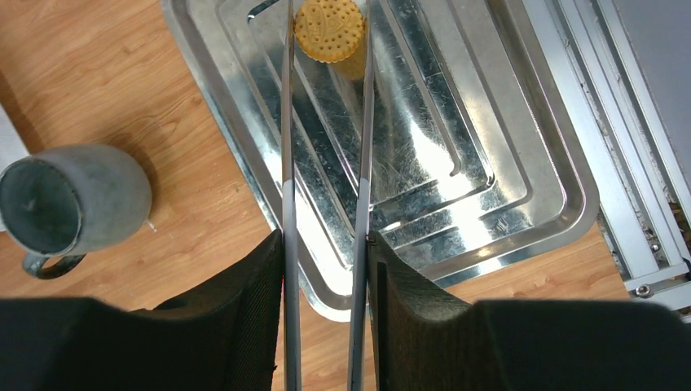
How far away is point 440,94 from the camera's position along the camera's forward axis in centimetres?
28.3

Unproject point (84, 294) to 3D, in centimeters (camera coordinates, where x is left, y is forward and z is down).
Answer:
(29.2, 39.3, 11.4)

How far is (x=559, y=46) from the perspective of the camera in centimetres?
27.7

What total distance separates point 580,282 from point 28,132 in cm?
55.2

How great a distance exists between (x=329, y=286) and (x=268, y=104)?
0.176 metres

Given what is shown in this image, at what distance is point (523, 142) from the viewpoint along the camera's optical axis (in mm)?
279

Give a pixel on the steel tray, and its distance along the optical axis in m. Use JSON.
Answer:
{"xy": [521, 155], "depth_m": 0.281}

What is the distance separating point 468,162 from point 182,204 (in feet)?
0.889

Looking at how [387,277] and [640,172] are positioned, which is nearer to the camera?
[387,277]

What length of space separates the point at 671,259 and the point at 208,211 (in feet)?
1.364

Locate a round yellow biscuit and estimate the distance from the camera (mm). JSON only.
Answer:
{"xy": [328, 30], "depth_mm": 190}

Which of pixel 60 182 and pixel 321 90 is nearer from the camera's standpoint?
pixel 321 90

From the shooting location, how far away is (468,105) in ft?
0.922

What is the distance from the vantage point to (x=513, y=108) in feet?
0.904

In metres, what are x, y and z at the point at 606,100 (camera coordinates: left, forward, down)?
(-0.216, 0.283, -0.076)

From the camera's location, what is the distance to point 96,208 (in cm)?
27.4

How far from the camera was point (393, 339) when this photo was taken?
7.3 centimetres

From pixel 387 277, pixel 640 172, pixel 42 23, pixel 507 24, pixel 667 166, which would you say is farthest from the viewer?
pixel 42 23

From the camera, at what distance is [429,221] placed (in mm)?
304
